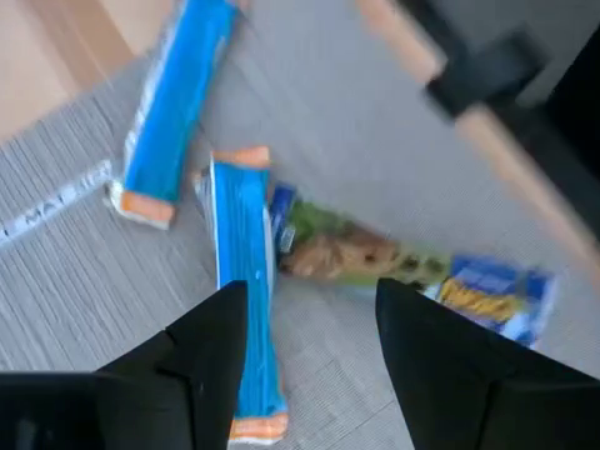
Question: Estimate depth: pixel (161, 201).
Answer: 20.0cm

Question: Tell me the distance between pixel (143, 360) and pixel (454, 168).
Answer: 19.8cm

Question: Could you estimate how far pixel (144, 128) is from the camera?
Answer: 19.8cm

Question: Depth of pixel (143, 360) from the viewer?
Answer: 6.2cm

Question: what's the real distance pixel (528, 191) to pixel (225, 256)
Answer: 16.2cm

